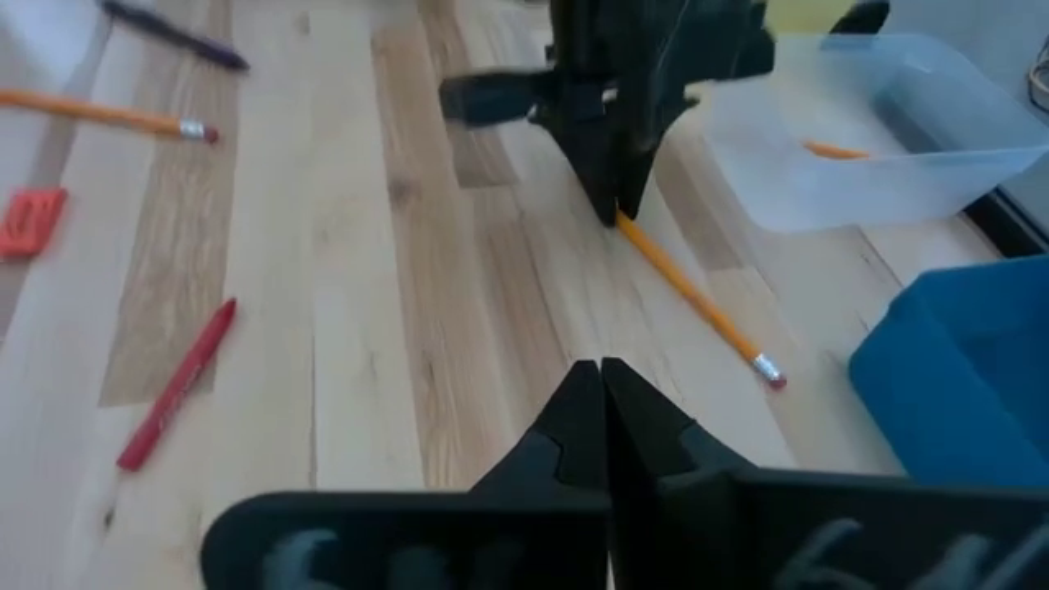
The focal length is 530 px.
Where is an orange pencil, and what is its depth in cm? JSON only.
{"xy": [695, 304], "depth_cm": 30.5}
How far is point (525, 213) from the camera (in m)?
0.328
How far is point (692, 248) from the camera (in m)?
0.330
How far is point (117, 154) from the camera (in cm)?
31.2
